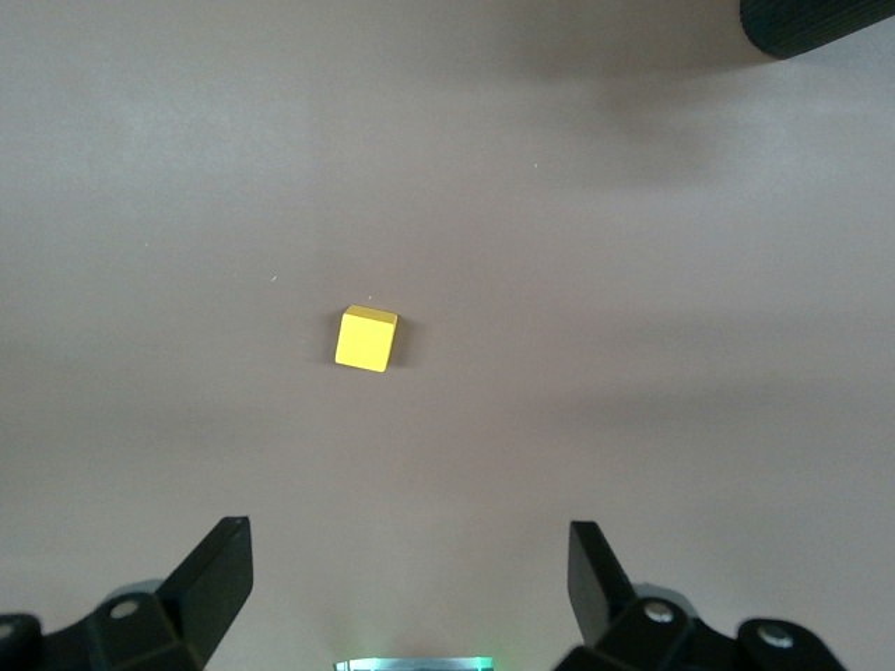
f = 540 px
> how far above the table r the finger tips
I'd estimate 0.406 m.
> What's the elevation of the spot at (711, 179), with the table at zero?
It's 0.000 m up.
